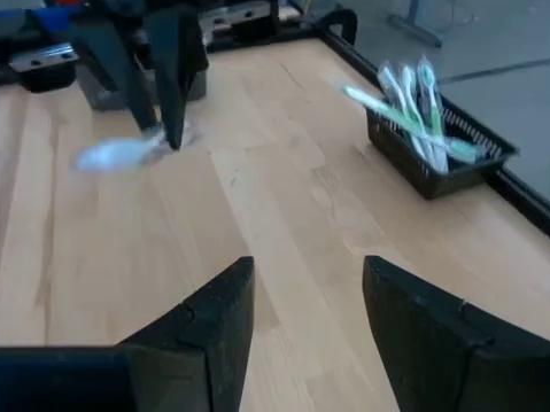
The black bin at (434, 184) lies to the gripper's right.
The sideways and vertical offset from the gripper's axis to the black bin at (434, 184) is 0.17 meters to the right and 0.06 meters down.
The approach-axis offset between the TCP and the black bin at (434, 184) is 0.29 meters.
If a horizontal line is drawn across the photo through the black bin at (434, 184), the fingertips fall below it.
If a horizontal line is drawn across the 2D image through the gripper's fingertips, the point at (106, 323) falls below it.
